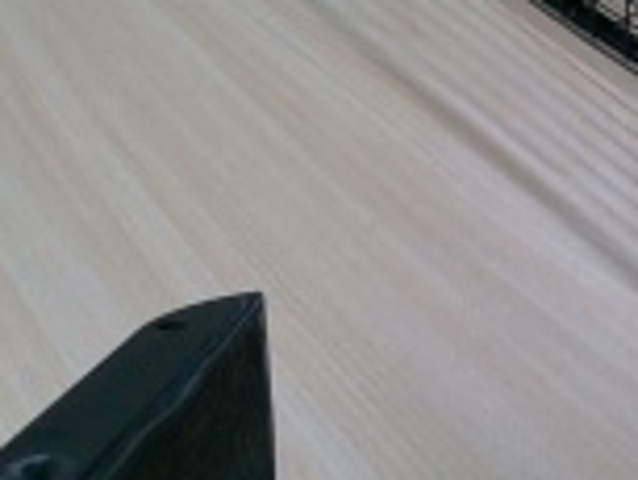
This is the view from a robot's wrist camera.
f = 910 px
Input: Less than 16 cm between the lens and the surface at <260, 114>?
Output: nope
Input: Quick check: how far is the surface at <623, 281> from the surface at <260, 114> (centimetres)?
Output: around 11.9 cm
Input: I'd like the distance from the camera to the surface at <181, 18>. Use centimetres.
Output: around 30.9 cm
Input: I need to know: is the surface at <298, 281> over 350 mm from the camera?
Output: nope
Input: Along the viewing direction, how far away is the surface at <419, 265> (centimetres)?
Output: around 22.5 cm
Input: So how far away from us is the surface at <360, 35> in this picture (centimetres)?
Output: around 28.2 cm
